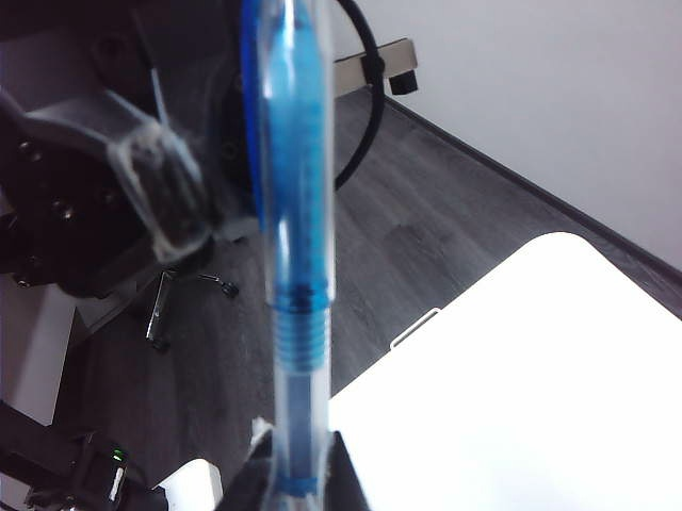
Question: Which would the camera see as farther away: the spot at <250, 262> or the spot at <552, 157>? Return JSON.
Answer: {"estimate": "spot at <250, 262>"}

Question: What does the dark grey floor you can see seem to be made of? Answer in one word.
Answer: Wood

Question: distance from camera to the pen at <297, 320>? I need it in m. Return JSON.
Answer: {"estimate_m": 0.09}

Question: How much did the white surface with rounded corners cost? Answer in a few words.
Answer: Can't tell from the photo.

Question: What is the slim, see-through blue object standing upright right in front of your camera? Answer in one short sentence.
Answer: It is a pen.

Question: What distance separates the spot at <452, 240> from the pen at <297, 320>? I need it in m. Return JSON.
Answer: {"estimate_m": 1.72}

